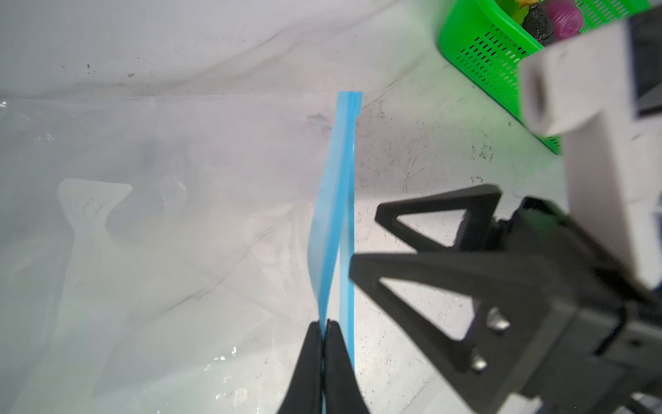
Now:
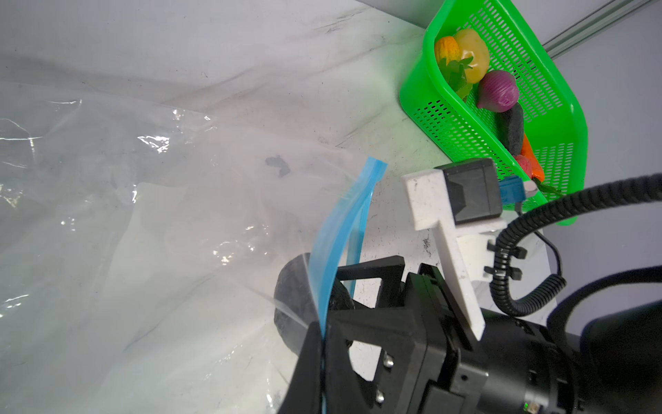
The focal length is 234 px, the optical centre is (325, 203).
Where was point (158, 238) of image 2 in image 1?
[216, 198]
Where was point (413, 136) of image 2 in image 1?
[457, 83]
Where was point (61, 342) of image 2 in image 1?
[146, 292]
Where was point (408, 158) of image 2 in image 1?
[454, 107]
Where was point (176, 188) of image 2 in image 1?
[227, 150]
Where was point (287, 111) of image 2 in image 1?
[323, 68]
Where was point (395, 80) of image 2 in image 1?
[433, 25]
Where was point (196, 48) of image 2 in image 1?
[232, 14]
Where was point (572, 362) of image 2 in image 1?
moved
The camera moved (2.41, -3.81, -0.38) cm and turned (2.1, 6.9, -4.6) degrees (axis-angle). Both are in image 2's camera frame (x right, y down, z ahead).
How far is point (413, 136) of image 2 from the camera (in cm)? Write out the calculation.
Same point in image 1: (457, 83)
Lens distortion: small, but non-square pixels can throw off triangulation
Estimated depth ~ 39.1 cm
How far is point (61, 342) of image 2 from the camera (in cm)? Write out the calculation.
Same point in image 1: (146, 292)
Lens distortion: small, but non-square pixels can throw off triangulation
Estimated depth ~ 19.0 cm
